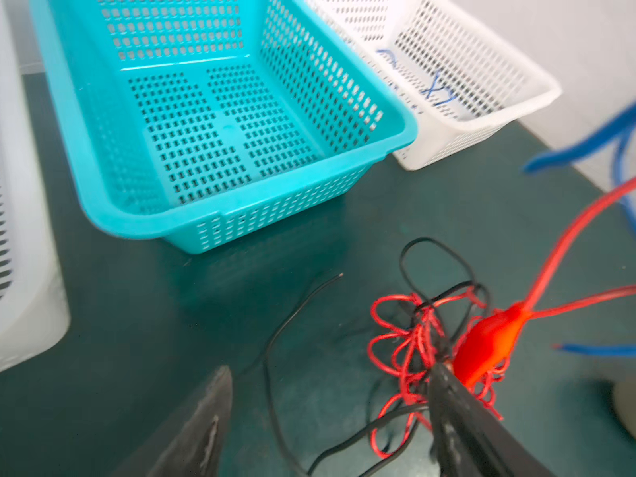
**Question:** i need the depth for pixel column 454, row 382
A rough figure will do. Don't use digits.
**Answer:** Eight centimetres.

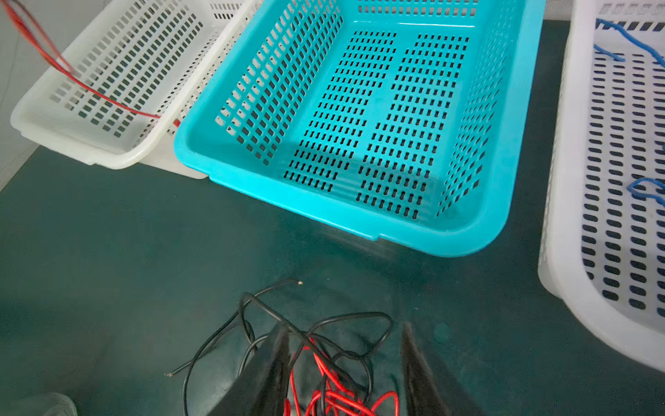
**Question:** i need the depth for the teal basket at column 359, row 222
A rough figure will do. Don't use digits.
**Answer:** Fourteen centimetres.

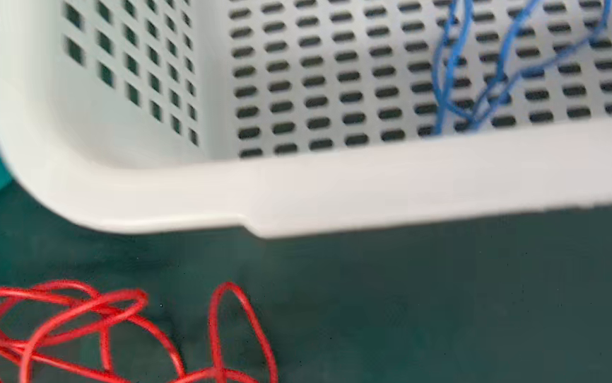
**Question:** i need the depth for the white basket at column 451, row 189
A rough figure will do. Don't use digits.
**Answer:** Eleven centimetres.

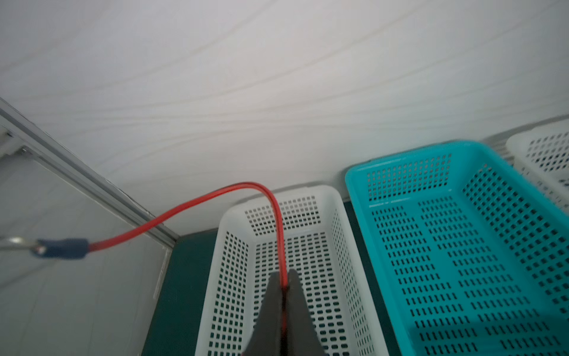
**Question:** i need the depth for pixel column 451, row 281
A rough figure will do. Don't use digits.
**Answer:** Thirty-four centimetres.

